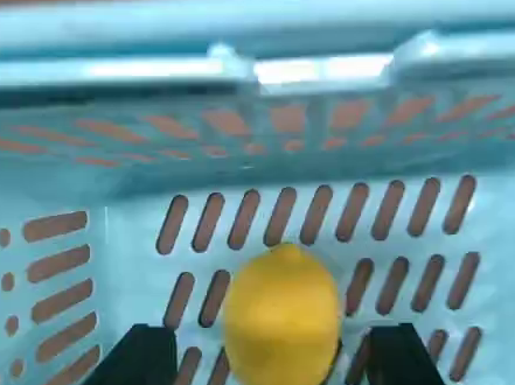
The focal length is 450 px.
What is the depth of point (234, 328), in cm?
22.9
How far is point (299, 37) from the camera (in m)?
0.098
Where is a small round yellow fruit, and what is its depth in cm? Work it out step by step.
Location: (283, 328)
Endpoints: (222, 327), (340, 327)
Span in the image = 340 - 222 = 118 px
Physical span ~ 6.2 cm
Depth = focal length * physical span / span in the image = 450 * 6.2 / 118 = 23.6 cm
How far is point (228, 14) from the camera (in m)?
0.093
